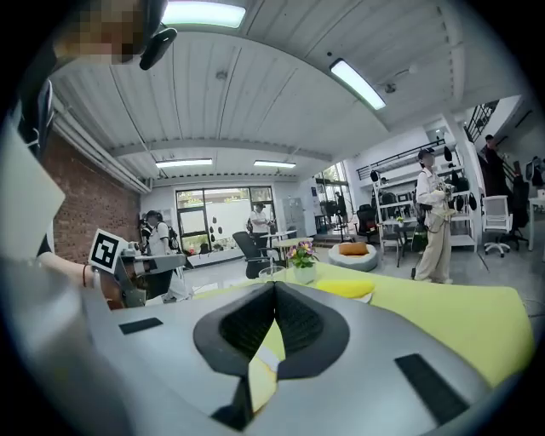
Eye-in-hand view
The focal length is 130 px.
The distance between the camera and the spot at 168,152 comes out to 2.14 m.
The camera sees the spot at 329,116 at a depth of 1.96 m.
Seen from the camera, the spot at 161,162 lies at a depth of 1.94 m.
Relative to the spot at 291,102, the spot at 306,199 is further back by 3.44 m.
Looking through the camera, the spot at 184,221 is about 3.64 m away.
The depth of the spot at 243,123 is 2.00 m.
